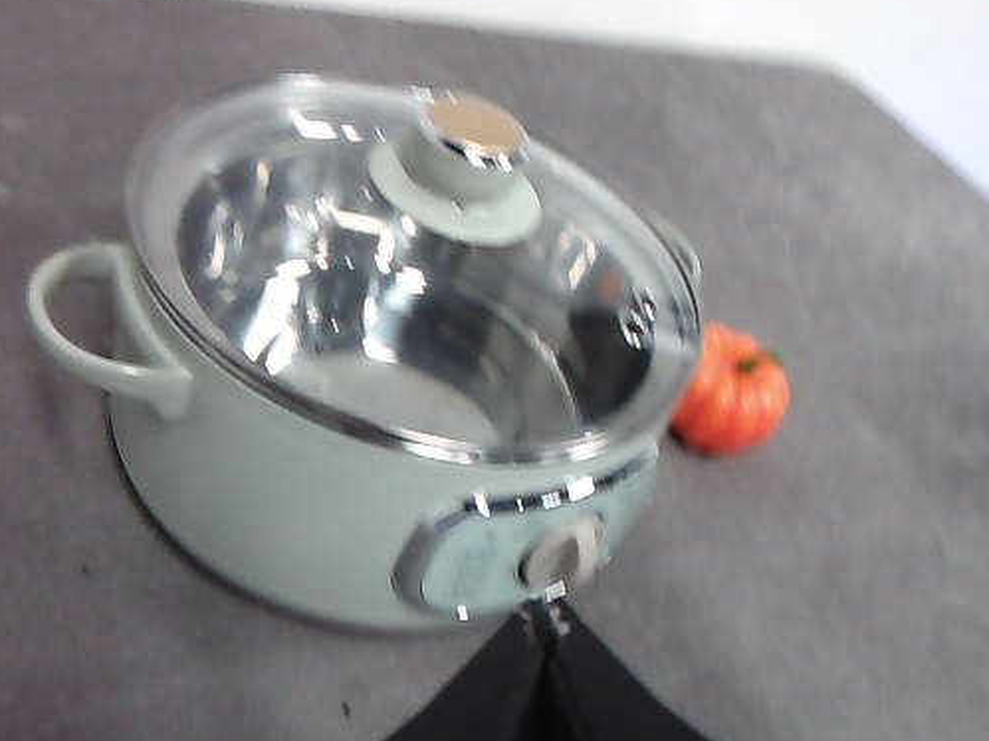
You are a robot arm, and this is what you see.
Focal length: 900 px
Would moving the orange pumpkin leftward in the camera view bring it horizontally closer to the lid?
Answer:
yes
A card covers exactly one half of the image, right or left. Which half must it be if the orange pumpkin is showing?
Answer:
left
